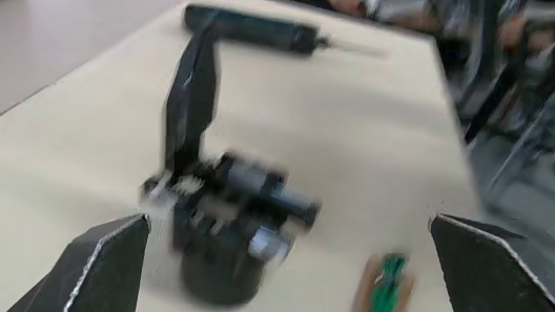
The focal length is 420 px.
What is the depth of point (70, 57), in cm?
42.2
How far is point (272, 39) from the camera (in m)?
0.50
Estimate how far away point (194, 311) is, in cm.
22.3
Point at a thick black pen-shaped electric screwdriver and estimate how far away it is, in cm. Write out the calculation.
Location: (292, 37)
Opposite edges: (281, 50), (286, 20)
Size in the image = √((286 - 281)² + (50 - 20)²) = 30 px
Real size ≈ 3.5 cm
Distance = focal length · real size / size in the image = 420 · 3.5 / 30 = 49.0 cm
